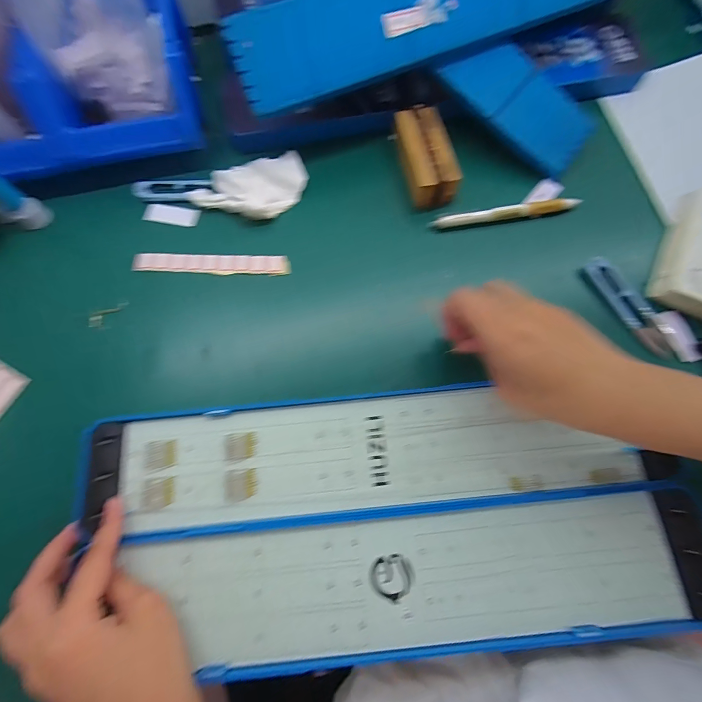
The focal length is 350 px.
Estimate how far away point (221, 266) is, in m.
0.318
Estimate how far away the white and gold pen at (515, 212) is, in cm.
32.9
